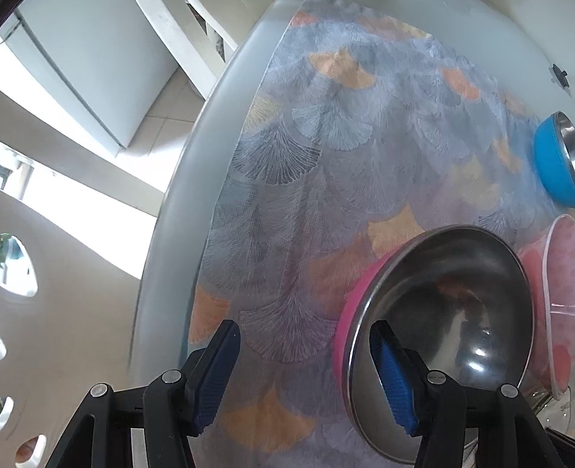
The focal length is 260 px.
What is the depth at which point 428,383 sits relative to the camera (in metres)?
0.063

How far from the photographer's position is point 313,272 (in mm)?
145

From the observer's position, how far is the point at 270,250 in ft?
0.469

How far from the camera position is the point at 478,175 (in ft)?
0.570

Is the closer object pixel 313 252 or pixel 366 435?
pixel 366 435

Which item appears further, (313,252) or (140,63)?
(140,63)

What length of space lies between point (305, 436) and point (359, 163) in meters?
0.176

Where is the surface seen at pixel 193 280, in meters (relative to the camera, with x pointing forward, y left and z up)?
(0.137, 0.052, -0.024)

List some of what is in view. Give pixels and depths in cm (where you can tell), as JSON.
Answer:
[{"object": "steel bowl", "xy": [448, 314], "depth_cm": 12.4}, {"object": "blue bowl", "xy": [559, 159]}]

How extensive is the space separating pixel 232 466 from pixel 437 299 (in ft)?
0.544

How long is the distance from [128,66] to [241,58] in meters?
0.822

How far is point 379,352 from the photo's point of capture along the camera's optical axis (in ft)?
0.297

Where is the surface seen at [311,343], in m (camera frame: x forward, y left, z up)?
(0.138, -0.013, -0.061)

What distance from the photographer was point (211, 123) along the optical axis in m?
0.158

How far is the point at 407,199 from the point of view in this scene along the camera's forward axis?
0.523ft

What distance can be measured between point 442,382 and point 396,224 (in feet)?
0.357

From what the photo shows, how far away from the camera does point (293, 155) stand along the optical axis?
0.504ft

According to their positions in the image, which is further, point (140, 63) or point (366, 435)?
point (140, 63)
